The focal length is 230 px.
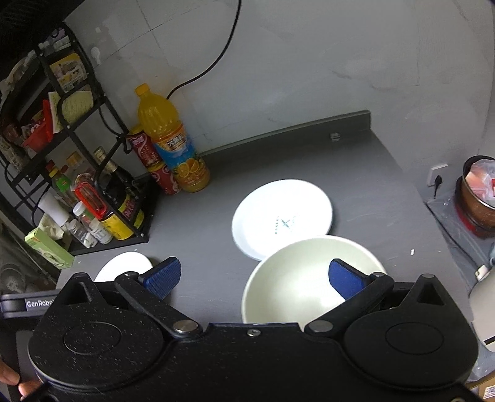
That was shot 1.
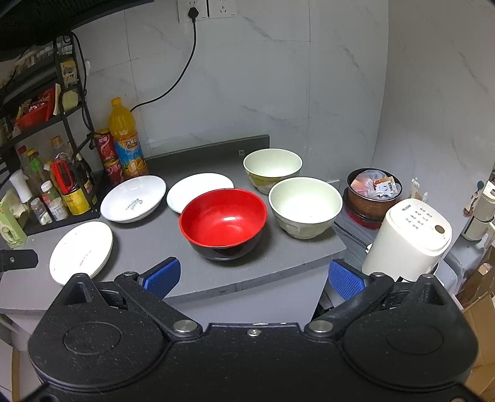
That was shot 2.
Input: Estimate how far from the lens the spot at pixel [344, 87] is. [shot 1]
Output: 0.434m
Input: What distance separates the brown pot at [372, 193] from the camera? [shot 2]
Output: 0.737m
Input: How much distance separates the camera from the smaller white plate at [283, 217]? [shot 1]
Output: 0.397m
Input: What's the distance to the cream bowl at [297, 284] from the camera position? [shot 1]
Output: 0.262m
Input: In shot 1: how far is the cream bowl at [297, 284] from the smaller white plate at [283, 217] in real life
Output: 0.154m
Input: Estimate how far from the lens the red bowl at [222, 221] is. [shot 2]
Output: 0.475m
